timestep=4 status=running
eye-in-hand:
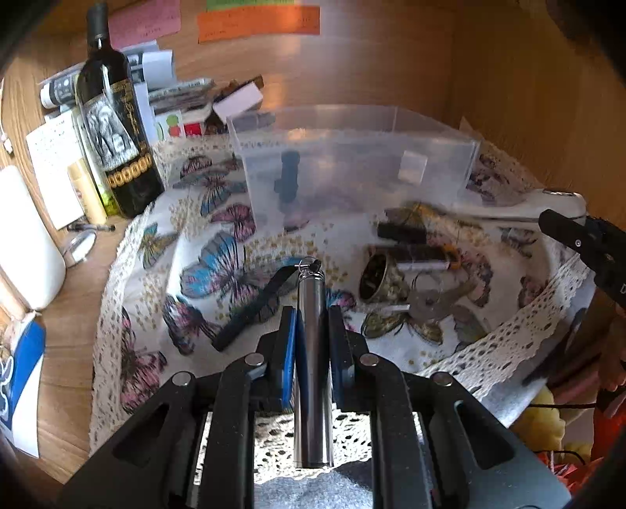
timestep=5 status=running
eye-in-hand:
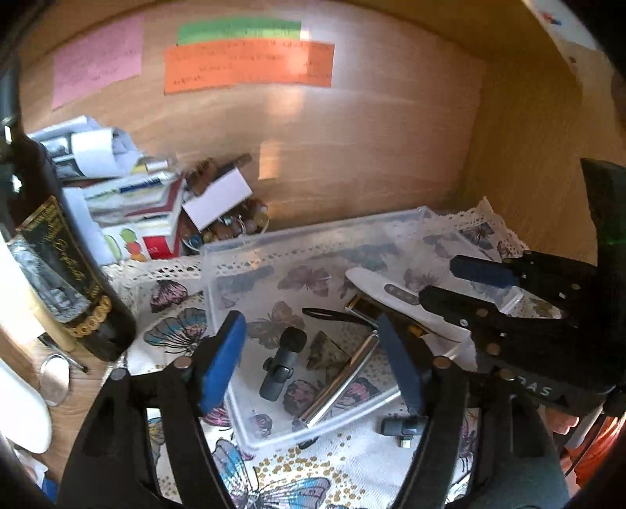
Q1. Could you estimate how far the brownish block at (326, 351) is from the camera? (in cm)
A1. 19.7

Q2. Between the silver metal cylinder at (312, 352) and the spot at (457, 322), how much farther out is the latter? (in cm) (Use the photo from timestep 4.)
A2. 3.6

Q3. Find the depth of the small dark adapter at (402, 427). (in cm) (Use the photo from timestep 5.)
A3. 13.9

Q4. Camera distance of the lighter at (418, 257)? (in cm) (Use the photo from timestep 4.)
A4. 16.5

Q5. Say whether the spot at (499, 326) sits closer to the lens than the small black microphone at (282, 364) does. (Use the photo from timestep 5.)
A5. yes

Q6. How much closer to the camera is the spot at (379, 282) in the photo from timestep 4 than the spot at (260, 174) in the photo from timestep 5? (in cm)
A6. 16.8

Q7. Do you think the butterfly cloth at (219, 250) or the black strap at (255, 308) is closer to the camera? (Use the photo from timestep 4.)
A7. black strap

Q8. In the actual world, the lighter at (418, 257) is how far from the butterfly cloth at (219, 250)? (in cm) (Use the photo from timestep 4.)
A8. 15.2

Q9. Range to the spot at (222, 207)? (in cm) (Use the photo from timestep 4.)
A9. 22.1

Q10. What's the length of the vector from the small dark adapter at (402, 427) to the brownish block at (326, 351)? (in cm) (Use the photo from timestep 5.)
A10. 9.5

